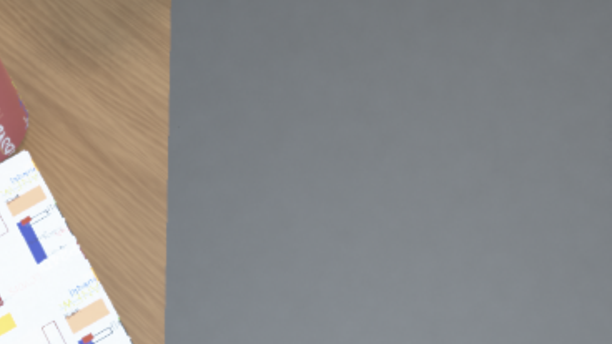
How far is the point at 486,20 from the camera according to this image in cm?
42.8

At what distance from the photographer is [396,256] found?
0.382m

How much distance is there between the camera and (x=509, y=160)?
1.302ft

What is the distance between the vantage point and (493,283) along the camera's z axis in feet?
1.227

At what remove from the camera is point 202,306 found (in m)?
0.380

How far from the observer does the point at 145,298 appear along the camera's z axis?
749mm

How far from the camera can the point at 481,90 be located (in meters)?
0.413
